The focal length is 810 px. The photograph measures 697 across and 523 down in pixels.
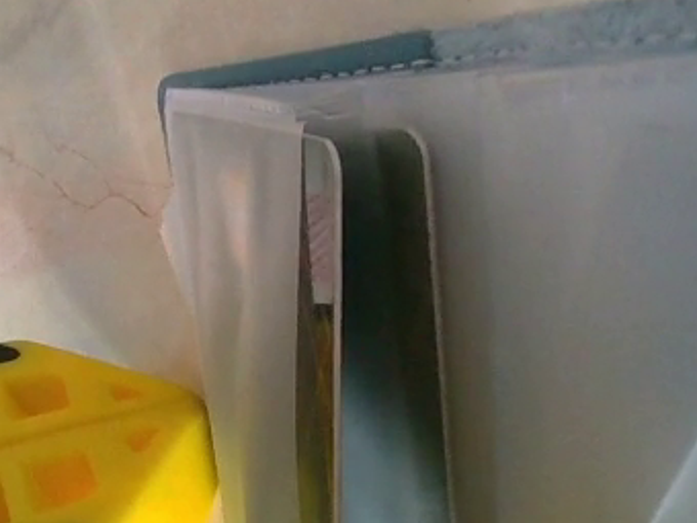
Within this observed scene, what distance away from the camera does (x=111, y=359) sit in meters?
0.167

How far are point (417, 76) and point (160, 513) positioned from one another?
0.077 meters

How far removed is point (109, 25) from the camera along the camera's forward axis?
139 mm

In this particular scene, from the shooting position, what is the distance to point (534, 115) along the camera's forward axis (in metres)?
0.084

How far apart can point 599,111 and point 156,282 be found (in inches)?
3.63

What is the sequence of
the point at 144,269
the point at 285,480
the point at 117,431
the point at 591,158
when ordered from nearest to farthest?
the point at 591,158
the point at 285,480
the point at 117,431
the point at 144,269

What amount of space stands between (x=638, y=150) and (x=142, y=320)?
4.14 inches

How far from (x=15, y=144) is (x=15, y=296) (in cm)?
4.0

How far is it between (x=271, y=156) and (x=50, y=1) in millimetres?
79

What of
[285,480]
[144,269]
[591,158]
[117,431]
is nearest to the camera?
[591,158]

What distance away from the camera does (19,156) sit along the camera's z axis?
17.5cm

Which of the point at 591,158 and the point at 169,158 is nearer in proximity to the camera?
the point at 591,158

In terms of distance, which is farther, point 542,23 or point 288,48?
point 288,48

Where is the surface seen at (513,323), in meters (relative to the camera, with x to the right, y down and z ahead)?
(0.017, 0.007, 0.086)

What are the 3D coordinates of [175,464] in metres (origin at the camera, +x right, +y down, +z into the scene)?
(-0.028, 0.033, 0.127)

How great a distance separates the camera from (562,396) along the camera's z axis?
3.22 inches

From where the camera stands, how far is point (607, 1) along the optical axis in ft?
0.264

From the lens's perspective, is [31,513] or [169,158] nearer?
[31,513]

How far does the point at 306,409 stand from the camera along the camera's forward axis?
9.4cm

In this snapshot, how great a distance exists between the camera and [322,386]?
90 millimetres

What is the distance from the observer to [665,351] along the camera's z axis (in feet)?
0.245

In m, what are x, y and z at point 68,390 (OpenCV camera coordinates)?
(-0.048, 0.022, 0.135)

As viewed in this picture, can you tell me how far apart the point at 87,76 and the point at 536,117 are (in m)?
0.094
